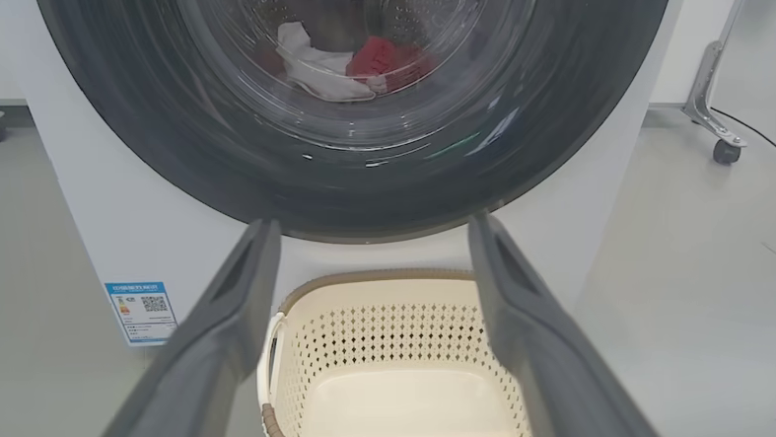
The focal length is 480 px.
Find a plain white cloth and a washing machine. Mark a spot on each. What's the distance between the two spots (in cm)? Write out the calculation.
Plain white cloth: pixel (315, 68), depth ≈ 45.1 cm
Washing machine: pixel (205, 50), depth ≈ 42.6 cm
Gap across the image ≈ 9.6 cm
Depth gap = 45.1 − 42.6 = 2.5 cm
Distance = √(gap across the image² + depth gap²) = √(9.6² + 2.5²) = 9.9 cm
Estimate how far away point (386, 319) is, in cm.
57.1
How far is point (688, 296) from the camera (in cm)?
80.4
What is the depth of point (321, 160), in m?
0.456
